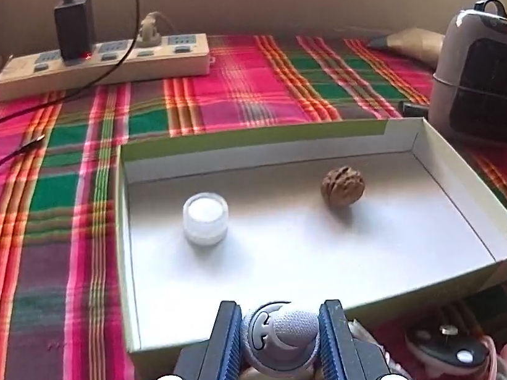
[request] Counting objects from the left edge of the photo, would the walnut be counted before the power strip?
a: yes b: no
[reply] b
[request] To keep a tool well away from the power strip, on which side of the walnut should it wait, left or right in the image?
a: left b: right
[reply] b
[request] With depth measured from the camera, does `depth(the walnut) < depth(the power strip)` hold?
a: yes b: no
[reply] a
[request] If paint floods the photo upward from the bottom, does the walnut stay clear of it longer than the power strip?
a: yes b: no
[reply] b
